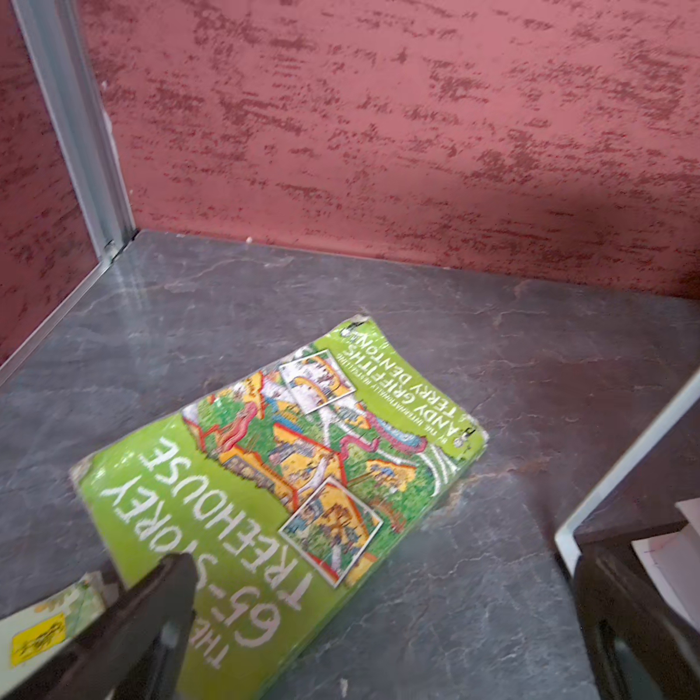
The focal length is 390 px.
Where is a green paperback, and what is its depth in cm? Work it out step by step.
Position in the image: (282, 482)
Opposite edges: (238, 381), (350, 596)
Apparent span = sqrt((350 - 238)**2 + (596 - 381)**2) = 242 px
Real span ~ 12.8 cm
Depth = focal length * real span / apparent span = 390 * 12.8 / 242 = 20.6 cm
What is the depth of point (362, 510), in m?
0.21
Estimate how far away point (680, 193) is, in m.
0.46
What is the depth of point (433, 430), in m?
0.25
